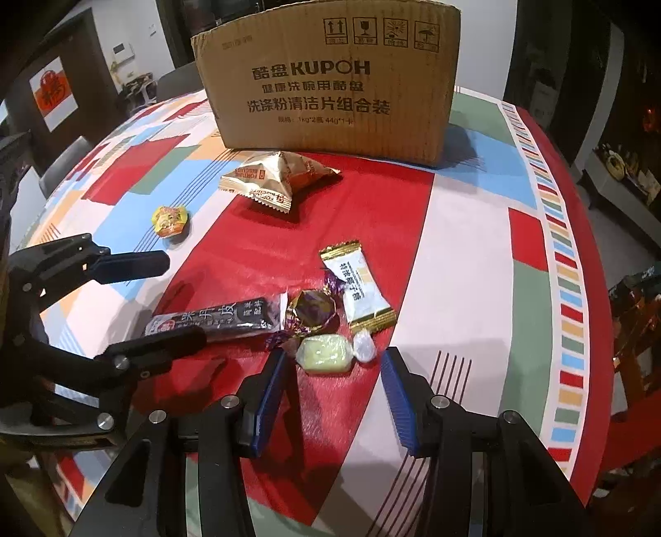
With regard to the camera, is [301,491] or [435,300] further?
[435,300]

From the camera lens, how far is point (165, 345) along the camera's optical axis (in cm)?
9.7

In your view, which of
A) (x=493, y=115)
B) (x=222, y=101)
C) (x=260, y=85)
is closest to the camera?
(x=260, y=85)

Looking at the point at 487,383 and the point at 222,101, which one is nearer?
the point at 487,383

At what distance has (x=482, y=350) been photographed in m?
0.122

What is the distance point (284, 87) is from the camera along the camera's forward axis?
0.168 metres

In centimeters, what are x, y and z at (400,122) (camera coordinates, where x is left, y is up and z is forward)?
(-5.4, 13.1, 17.1)

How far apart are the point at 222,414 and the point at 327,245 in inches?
4.83

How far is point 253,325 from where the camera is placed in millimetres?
125

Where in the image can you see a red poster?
(54, 93)

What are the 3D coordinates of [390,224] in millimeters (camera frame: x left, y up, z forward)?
(-39, 42, 172)

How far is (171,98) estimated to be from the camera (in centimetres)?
63.3

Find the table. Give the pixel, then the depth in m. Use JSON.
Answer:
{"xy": [467, 256], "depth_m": 0.154}

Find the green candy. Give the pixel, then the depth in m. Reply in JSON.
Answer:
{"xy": [326, 356], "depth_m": 0.119}

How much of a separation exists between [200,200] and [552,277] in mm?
309

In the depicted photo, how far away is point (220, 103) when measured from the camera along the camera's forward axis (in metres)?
0.190

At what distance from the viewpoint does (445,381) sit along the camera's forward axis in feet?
0.384

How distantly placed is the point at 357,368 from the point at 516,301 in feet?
0.363

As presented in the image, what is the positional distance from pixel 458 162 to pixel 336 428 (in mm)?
248

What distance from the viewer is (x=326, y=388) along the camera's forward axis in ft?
0.398
